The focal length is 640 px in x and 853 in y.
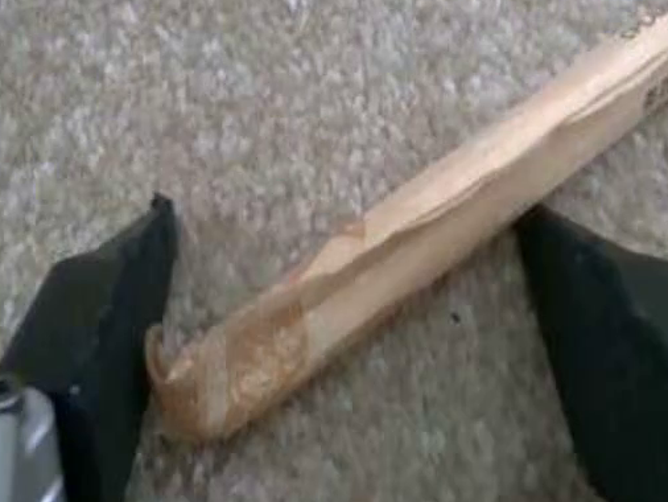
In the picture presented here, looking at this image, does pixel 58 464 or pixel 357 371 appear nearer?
pixel 58 464

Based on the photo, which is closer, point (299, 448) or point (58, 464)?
point (58, 464)

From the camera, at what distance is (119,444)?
0.298 feet

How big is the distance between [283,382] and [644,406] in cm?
5.3

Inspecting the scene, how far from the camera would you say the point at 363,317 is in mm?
111

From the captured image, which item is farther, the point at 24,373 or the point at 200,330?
the point at 200,330

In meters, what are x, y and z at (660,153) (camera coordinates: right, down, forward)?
(0.067, -0.015, 0.137)

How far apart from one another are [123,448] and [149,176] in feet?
0.184

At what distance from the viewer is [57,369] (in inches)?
3.13

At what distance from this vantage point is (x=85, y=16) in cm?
16.1

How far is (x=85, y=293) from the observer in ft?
0.303

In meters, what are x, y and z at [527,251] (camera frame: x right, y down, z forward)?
(0.036, 0.000, 0.123)

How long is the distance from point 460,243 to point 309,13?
0.219 ft

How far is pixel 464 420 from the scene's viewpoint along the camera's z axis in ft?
0.365

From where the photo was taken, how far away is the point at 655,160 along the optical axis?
0.136m

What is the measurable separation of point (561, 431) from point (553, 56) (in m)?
0.070

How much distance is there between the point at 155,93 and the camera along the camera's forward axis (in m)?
0.148

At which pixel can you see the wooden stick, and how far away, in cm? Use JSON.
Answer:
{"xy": [501, 160], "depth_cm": 11.9}
